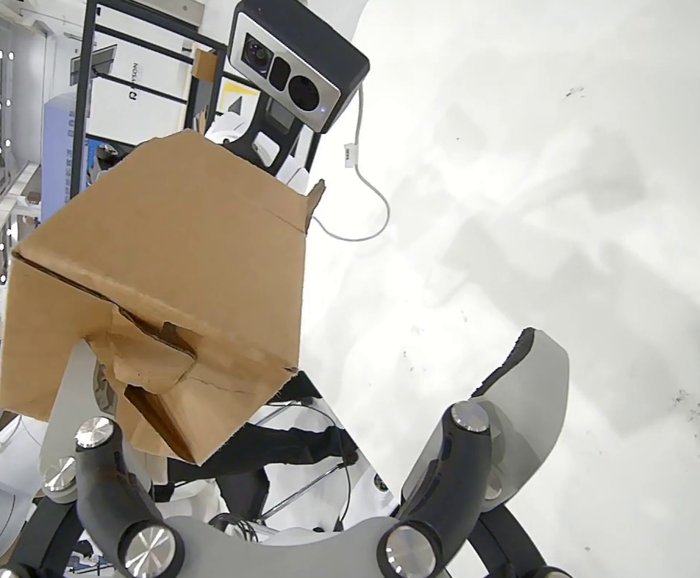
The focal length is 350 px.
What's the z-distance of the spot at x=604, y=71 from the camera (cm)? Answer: roughly 31.2 centimetres
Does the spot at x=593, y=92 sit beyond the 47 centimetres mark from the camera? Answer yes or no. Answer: no
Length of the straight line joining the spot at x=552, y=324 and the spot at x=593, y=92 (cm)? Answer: roughly 19.8 centimetres
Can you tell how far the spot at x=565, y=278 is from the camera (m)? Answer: roughly 0.325 metres
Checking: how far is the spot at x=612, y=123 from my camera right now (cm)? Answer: roughly 30.6 centimetres
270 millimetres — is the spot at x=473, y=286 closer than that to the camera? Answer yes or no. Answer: no
